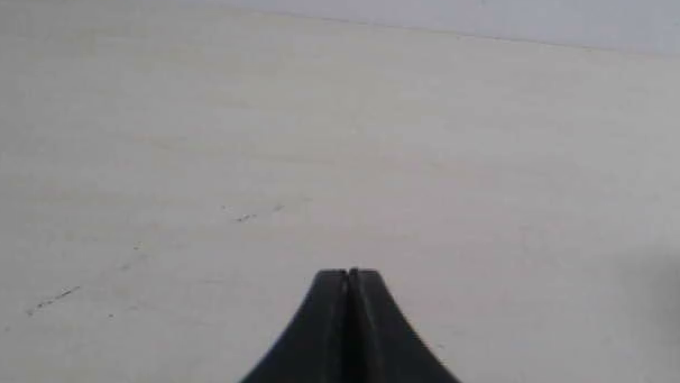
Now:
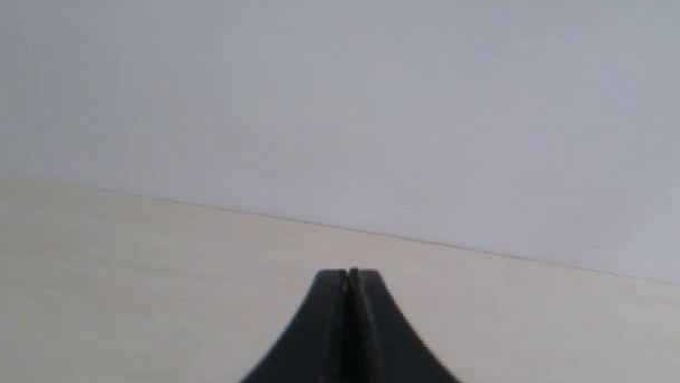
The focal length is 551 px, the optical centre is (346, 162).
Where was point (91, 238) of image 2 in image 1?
[167, 23]
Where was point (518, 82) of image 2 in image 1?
out of view
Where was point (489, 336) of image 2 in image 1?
[571, 90]
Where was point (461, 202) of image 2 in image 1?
out of view
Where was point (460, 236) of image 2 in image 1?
[528, 20]
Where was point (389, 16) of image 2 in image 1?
out of view
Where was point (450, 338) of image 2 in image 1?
[530, 90]
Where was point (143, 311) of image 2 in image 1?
[223, 64]
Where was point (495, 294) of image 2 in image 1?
[571, 66]
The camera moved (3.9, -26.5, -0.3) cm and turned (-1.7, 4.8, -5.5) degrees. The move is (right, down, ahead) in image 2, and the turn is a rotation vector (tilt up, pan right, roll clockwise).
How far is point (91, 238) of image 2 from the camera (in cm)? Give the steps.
In image 1: (167, 23)
Lens distortion: small
Corrected for the turn = (167, 23) rotated by (1.7, -4.8, 5.5) degrees = (128, -19)
Shift in y = -19 - 238 = -257 px
Pixels from centre = -19 - 162 = -181 px
Depth = (focal length * move down - pixels from centre * move ahead) / shift = (551 * (-26.5) - (-181) * (-0.3)) / (-257) = (-14601.5 - 54.3) / (-257) = -14655.8 / (-257) = 57.0 cm
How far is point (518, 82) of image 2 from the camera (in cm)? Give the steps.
In image 1: out of view, so can't triangulate
Depth by eye ~ 53.8 cm
